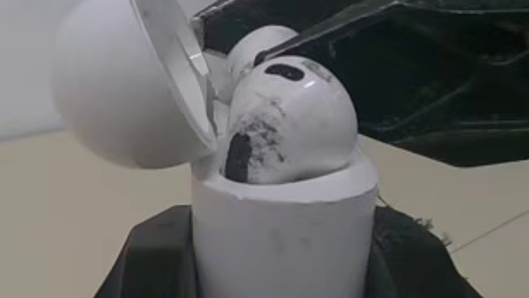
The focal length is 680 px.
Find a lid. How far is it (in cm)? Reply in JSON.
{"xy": [130, 69], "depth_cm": 6.6}
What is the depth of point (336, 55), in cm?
7.9
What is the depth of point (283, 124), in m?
0.069
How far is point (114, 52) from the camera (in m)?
0.067
